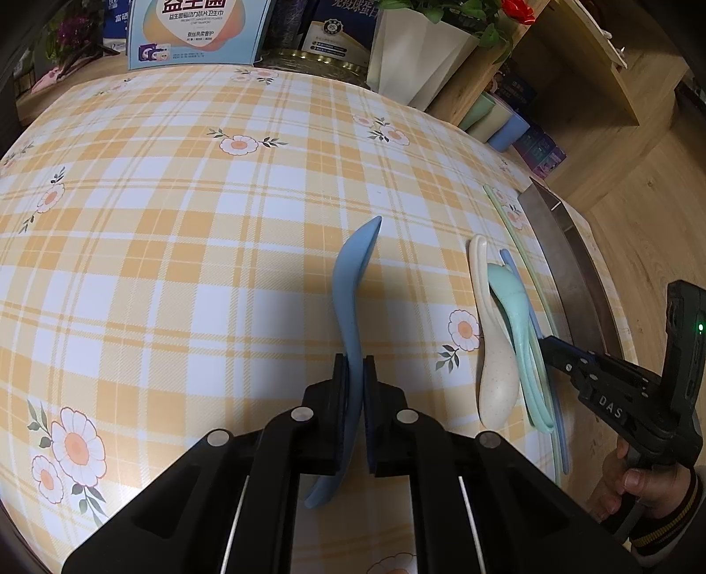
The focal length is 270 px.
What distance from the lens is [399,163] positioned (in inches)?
9.37

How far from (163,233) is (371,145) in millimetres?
201

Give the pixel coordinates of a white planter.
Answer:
(415, 58)

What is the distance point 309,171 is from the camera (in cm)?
18.7

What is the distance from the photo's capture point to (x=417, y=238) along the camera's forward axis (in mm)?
194

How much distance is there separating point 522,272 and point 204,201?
0.282 meters

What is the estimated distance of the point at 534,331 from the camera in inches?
7.76

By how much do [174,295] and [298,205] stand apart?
0.096 meters

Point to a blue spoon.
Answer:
(353, 283)

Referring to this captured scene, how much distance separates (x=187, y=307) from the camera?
4.50 inches

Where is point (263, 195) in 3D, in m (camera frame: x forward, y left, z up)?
(0.161, 0.057, 0.063)

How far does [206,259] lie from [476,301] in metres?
0.181

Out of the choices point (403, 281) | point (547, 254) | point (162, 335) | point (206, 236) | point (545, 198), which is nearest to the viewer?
point (162, 335)

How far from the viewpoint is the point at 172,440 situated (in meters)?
0.085

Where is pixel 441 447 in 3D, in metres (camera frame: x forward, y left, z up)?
(0.064, -0.025, -0.043)

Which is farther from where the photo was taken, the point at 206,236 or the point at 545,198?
the point at 545,198

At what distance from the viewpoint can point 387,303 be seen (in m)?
0.157

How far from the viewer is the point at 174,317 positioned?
0.110 m

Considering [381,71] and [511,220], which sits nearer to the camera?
[511,220]
